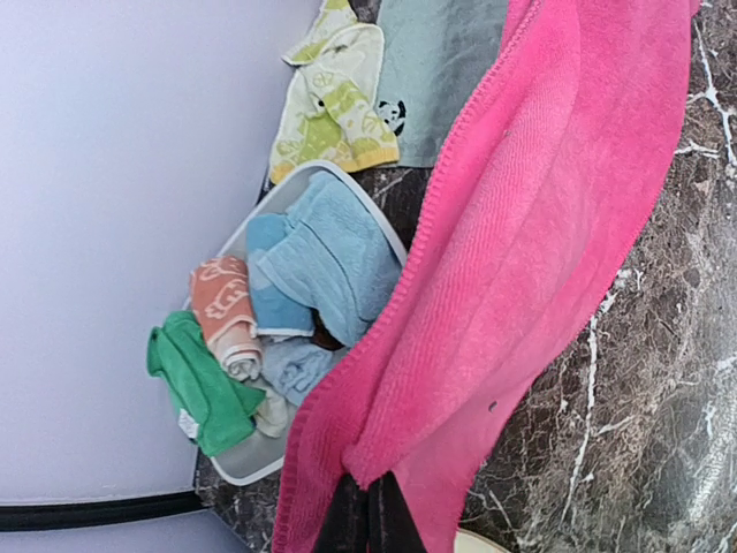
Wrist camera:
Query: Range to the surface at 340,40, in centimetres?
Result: That's 52.5 centimetres.
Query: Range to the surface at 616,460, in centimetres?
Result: That's 26.0 centimetres.
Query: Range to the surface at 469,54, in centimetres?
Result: That's 41.7 centimetres.
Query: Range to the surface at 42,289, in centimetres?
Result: That's 39.3 centimetres.
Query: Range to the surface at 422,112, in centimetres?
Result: That's 44.1 centimetres.
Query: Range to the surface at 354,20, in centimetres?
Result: That's 55.0 centimetres.
